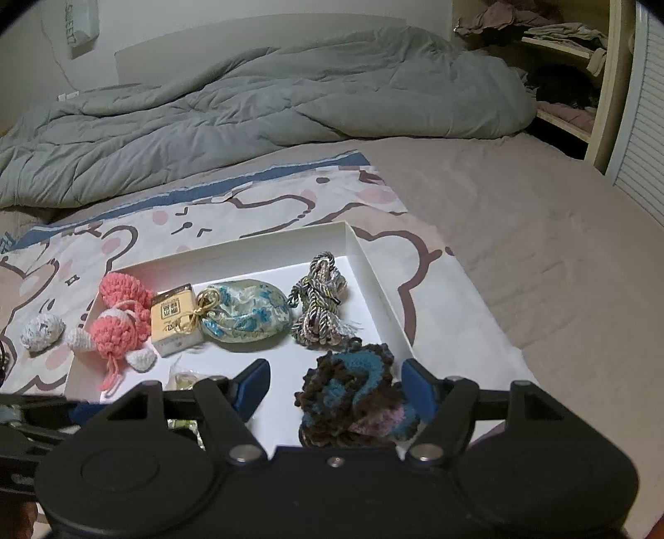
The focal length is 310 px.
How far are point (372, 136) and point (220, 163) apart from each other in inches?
15.08

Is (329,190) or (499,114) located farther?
(499,114)

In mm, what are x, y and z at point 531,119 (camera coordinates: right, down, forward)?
(624, -549, 747)

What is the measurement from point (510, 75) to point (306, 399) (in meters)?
1.05

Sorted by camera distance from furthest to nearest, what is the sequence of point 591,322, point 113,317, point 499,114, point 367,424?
point 499,114, point 591,322, point 113,317, point 367,424

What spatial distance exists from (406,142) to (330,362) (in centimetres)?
65.2

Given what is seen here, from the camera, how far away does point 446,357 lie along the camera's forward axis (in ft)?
0.86

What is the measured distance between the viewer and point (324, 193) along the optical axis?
0.48 meters

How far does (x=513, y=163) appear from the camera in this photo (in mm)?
627

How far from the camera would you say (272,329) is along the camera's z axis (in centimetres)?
27.6

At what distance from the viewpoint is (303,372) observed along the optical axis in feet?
0.88

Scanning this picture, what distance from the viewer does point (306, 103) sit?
25.78 inches

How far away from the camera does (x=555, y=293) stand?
342 millimetres

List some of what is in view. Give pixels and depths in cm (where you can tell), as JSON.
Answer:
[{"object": "patterned sheet", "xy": [249, 207], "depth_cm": 46.9}, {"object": "yellow box", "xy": [174, 317], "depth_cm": 28.4}, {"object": "small white ball", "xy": [42, 332]}]

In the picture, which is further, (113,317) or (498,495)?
(113,317)

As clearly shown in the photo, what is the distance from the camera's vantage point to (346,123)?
0.68 meters

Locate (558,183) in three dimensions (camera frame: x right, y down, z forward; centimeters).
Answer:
(50.8, -24.3, 55.4)

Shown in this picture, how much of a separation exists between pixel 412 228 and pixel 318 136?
459 millimetres
